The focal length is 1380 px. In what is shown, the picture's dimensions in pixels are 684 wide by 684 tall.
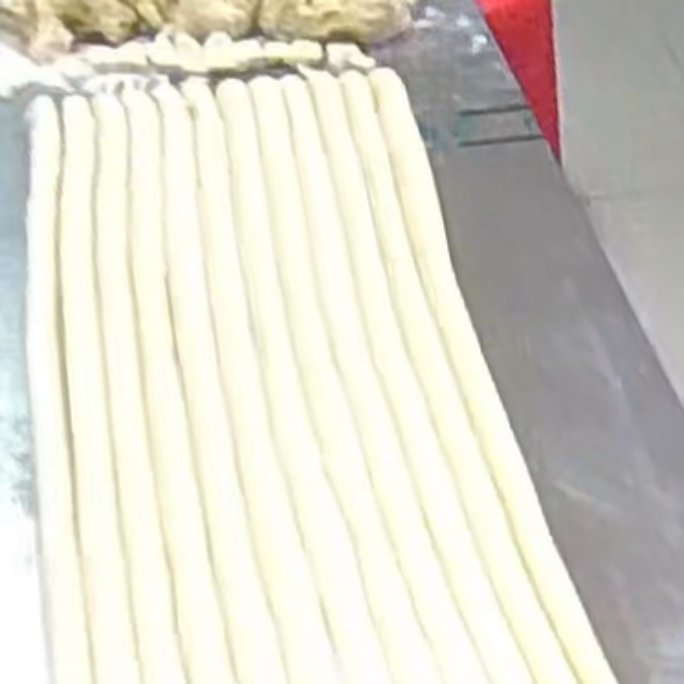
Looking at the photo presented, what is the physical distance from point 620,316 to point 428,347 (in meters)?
0.09

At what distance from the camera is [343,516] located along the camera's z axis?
51.4 cm

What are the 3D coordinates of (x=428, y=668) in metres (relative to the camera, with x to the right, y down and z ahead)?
(0.029, 0.108, 0.466)

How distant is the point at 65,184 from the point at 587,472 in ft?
0.92

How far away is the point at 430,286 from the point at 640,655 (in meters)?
0.18

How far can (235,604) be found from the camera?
0.49m

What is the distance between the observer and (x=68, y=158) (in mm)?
655

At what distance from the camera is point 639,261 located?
2137 mm

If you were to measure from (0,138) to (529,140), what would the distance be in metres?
0.26

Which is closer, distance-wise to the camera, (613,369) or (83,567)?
(83,567)

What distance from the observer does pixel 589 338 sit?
0.58 metres

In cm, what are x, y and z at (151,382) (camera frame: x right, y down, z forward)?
(-7.6, 1.6, 56.7)

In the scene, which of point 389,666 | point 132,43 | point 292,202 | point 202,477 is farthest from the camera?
point 132,43

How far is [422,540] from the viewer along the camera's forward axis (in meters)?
0.51

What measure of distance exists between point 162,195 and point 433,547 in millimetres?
226

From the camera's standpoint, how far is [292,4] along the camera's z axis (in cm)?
74.3

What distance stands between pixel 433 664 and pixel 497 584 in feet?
0.13

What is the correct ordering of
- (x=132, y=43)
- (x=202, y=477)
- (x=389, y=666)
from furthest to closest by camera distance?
1. (x=132, y=43)
2. (x=202, y=477)
3. (x=389, y=666)

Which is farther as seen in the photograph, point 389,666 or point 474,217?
point 474,217

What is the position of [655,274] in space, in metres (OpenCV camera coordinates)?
(0.488, -0.104, 2.111)

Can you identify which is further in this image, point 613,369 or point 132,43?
point 132,43

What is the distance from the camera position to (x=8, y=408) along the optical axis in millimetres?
565

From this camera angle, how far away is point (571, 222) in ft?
2.10
